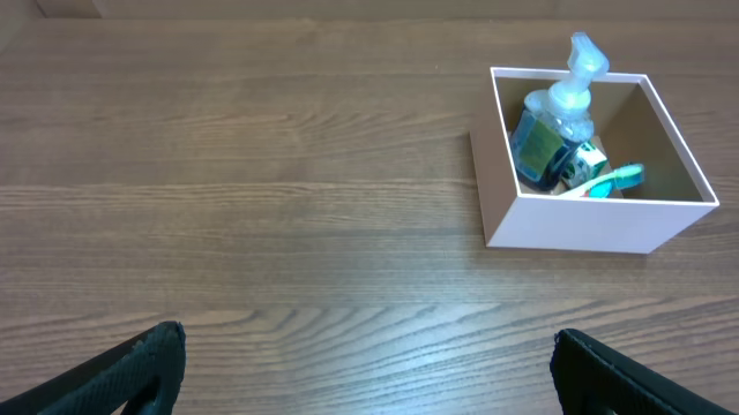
to reach the bottle do the jaws go right? Write 1 for yes and 0 for no.
1
Give the distance from the end effector fingertips to the box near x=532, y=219. Use centimetres. No need to be exact.
about 32 cm
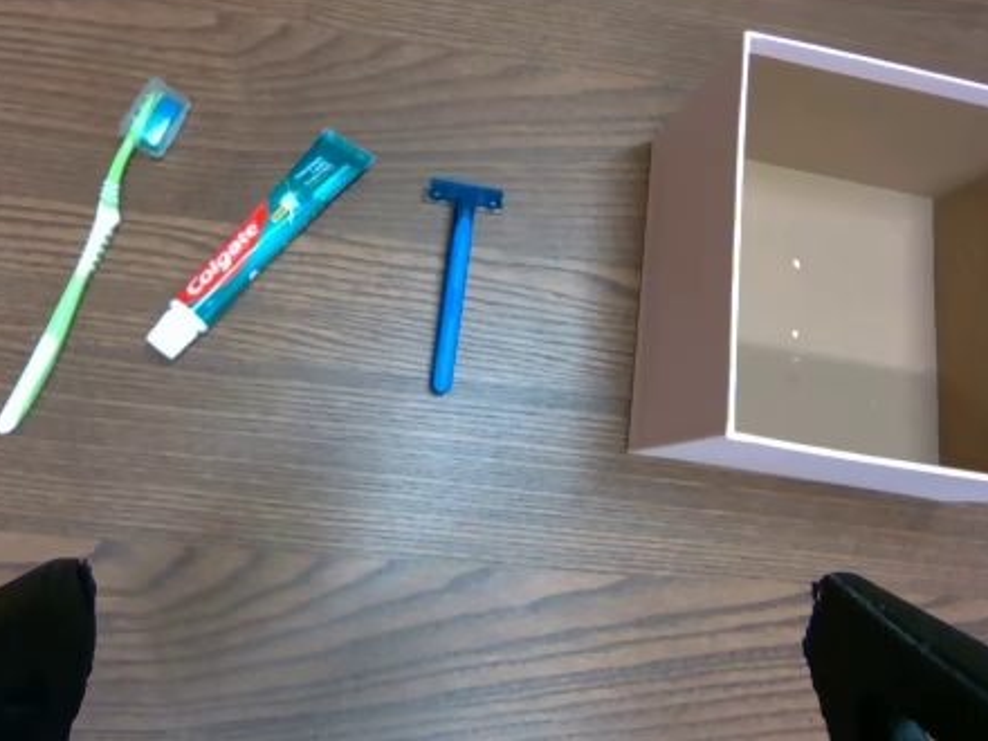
to reach the box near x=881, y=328 do the jaws go right? Write 1 for yes and 0 for no.
1
